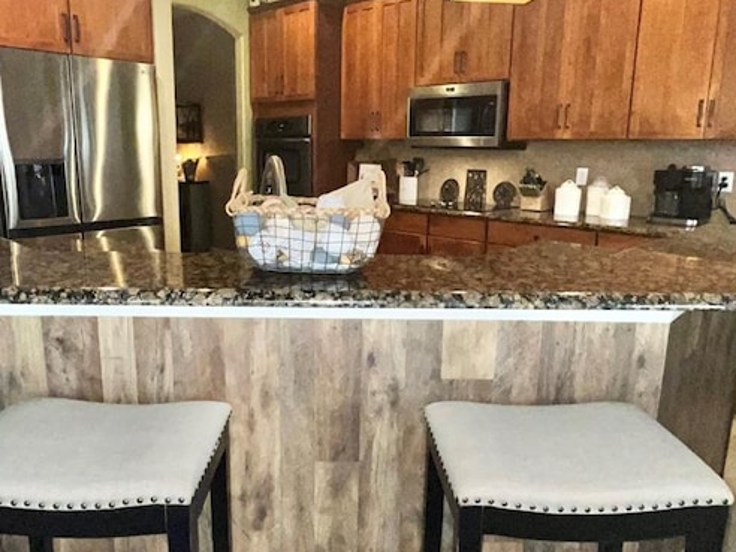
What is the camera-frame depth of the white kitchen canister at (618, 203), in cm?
347.1
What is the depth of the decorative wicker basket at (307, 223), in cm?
127.9
